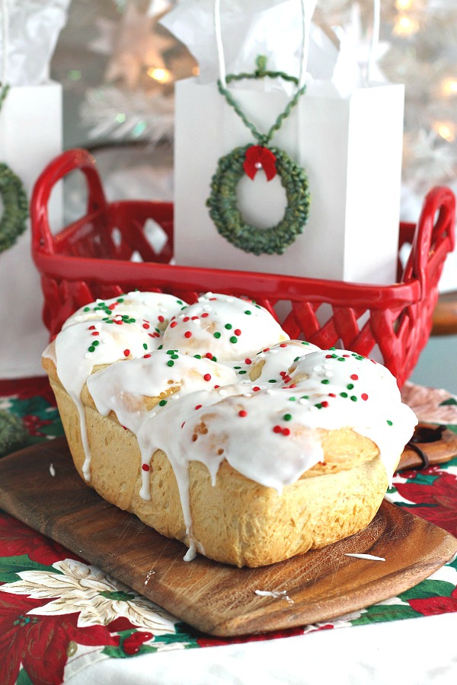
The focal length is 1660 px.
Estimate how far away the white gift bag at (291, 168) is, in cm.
126.8
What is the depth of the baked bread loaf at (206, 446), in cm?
109.9
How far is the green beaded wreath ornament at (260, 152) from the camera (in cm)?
126.3
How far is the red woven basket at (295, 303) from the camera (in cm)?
124.6
